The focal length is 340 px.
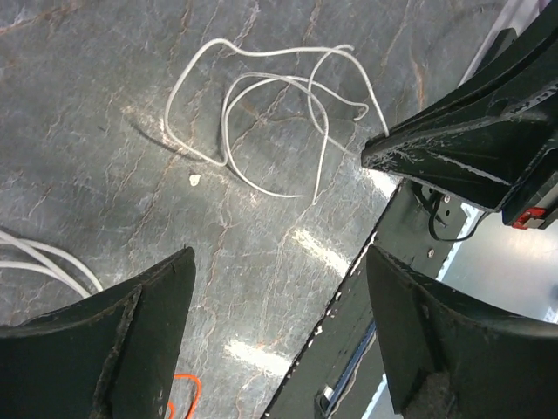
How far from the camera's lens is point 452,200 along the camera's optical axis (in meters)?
0.33

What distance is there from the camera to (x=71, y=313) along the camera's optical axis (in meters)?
0.08

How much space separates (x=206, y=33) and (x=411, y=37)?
0.571 feet

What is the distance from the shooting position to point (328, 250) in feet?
0.87

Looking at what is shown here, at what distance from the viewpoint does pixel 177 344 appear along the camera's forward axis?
124mm

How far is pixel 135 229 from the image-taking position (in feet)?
0.60

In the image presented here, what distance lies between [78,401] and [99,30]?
0.515ft

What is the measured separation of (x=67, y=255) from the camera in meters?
0.16

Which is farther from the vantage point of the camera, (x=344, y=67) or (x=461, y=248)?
(x=461, y=248)

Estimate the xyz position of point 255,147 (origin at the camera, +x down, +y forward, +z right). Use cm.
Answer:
(-3.9, 21.2, -1.8)

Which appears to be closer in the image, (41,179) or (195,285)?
(41,179)

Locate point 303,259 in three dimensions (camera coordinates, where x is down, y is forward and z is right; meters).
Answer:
(0.036, 0.251, 0.014)

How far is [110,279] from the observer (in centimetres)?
18.0

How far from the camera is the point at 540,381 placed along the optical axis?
0.05 m

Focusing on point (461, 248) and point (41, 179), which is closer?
point (41, 179)

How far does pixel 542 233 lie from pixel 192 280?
1.790ft

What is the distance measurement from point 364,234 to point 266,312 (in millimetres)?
104
